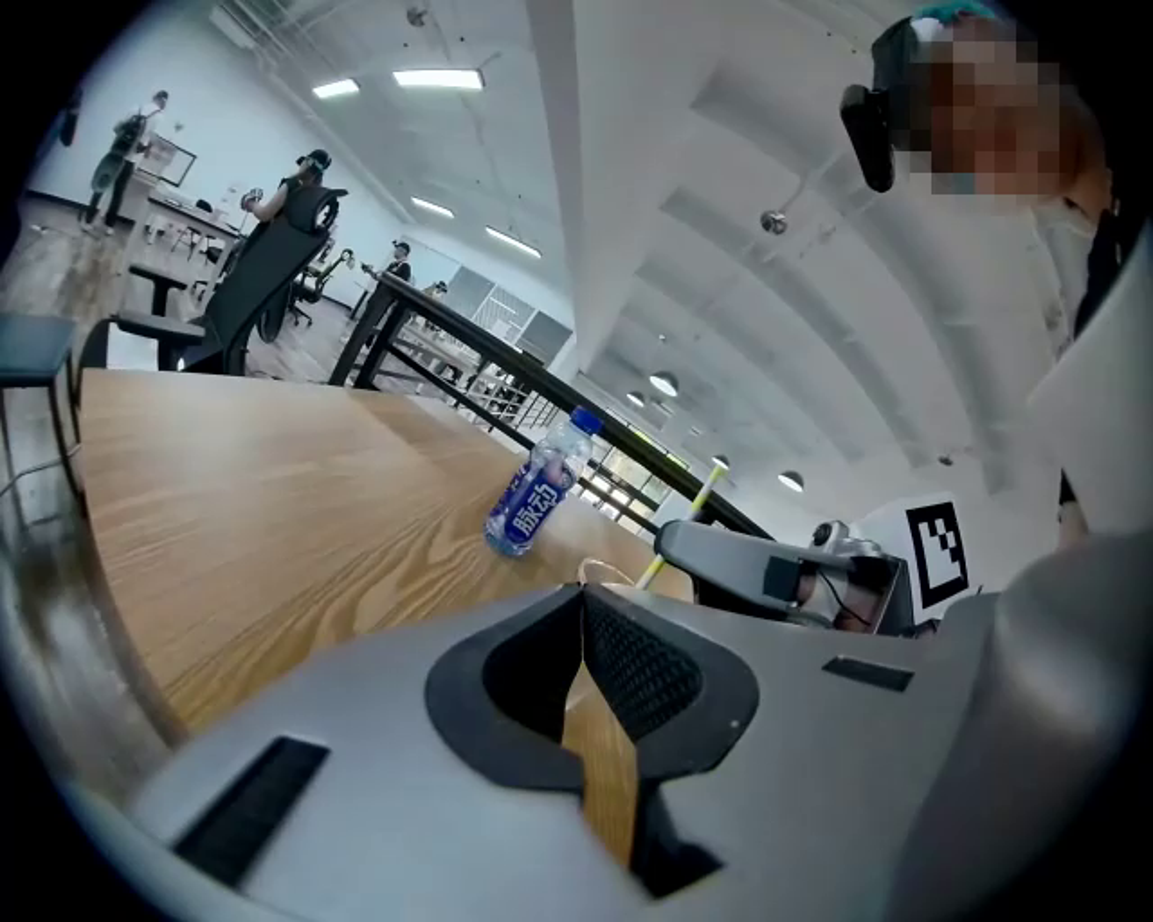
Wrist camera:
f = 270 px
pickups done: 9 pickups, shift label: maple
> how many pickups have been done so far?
9 pickups have been done so far.
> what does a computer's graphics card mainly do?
renders images for the display
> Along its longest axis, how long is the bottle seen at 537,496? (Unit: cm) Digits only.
21.2
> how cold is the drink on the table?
can't tell from a photo
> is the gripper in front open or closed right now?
looks closed, tips together
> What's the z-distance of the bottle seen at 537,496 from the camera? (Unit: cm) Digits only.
32.4
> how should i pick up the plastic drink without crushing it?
grip it gently around the middle
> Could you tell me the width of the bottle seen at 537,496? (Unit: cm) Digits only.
6.6
